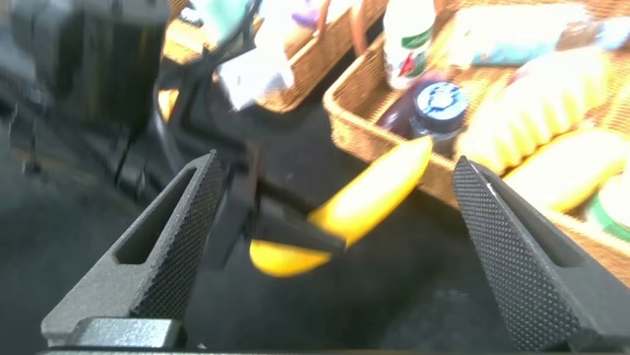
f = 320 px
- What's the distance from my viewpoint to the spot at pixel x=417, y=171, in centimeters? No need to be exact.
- 24cm
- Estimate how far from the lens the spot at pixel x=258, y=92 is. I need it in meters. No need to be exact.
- 0.19m
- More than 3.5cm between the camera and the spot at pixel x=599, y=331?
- yep
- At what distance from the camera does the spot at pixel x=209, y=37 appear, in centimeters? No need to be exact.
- 57cm
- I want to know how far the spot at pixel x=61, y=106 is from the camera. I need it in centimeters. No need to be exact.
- 17cm
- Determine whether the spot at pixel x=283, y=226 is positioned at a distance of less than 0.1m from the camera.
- nope
